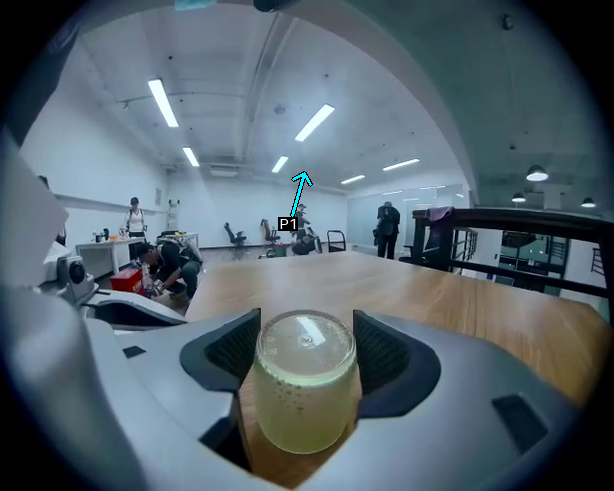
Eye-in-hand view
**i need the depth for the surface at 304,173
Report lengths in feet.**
19 ft

